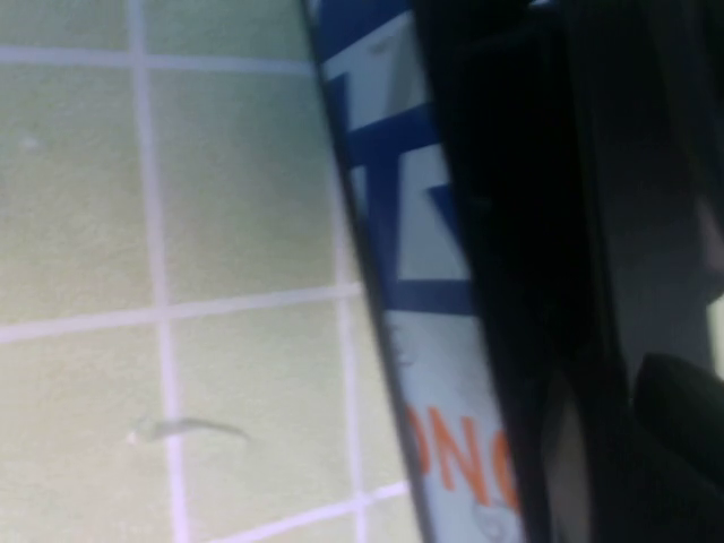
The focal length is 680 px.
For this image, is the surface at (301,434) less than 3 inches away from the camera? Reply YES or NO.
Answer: NO.
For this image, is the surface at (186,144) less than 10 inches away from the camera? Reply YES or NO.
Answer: YES.
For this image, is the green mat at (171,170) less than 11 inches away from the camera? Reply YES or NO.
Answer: YES.
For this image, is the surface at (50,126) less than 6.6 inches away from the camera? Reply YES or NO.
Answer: YES.
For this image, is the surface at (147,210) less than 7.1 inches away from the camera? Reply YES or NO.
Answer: YES.
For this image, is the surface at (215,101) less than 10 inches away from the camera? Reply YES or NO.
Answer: YES.
